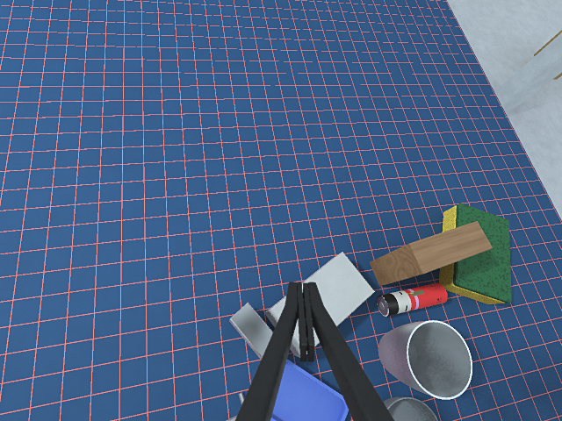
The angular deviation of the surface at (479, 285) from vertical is 90°.
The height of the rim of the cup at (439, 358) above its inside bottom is 6.3 cm.
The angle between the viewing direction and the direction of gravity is 24°.
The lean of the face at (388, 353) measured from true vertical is 8°.
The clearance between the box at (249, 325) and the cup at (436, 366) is 9.7 cm.
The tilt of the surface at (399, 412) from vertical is 90°.
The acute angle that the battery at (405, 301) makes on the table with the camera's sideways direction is 12°.
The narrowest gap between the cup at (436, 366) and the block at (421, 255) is 3.7 cm.
